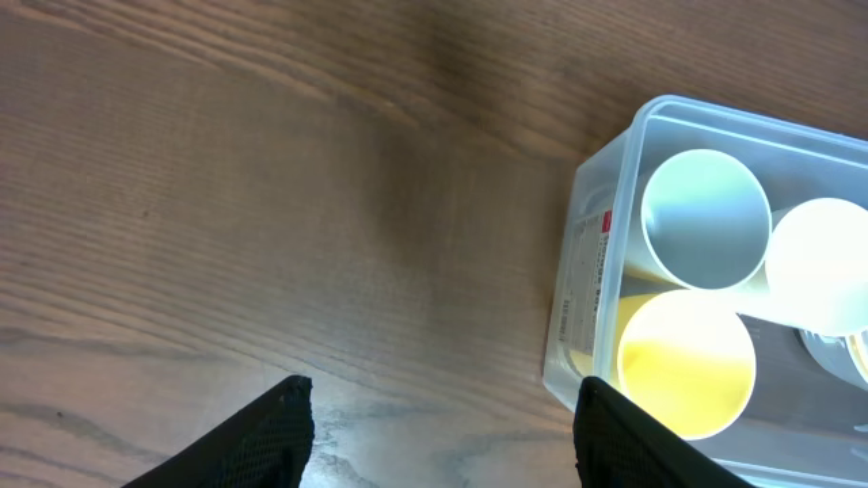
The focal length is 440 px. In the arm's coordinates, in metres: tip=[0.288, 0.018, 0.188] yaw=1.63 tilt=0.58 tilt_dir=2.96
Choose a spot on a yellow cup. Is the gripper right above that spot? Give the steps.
Yellow cup: pixel (685, 361)
Going straight down, the gripper lands at: (388, 328)
Offset right in the image ≈ 0.160 m
Offset up in the image ≈ -0.014 m
Image right, in the arm's axes = (cos(yaw), sin(yaw)) = (cos(1.63), sin(1.63)) = (-0.059, 0.998)
Image up, in the arm's axes = (-sin(yaw), cos(yaw)) = (-0.998, -0.059)
Move = offset right · image right + offset up · image up = 0.160 · (-0.059, 0.998) + (-0.014) · (-0.998, -0.059) = (0.005, 0.161) m
Target = tip + move = (0.288, 0.018) + (0.005, 0.161) = (0.293, 0.179) m
Length of the move = √(0.005² + 0.161²) = 0.161 m
Lined up (within 0.02 m)? 0.161 ≥ 0.02, so no
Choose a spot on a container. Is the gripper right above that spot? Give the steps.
Container: pixel (794, 445)
Going straight down, the gripper lands at: (388, 328)
Offset right in the image ≈ 0.299 m
Offset up in the image ≈ -0.087 m
Image right, in the arm's axes = (cos(yaw), sin(yaw)) = (cos(1.63), sin(1.63)) = (-0.059, 0.998)
Image up, in the arm's axes = (-sin(yaw), cos(yaw)) = (-0.998, -0.059)
Move = offset right · image right + offset up · image up = 0.299 · (-0.059, 0.998) + (-0.087) · (-0.998, -0.059) = (0.069, 0.304) m
Target = tip + move = (0.288, 0.018) + (0.069, 0.304) = (0.357, 0.322) m
Length of the move = √(0.069² + 0.304²) = 0.312 m
Lined up (within 0.02 m)? 0.312 ≥ 0.02, so no
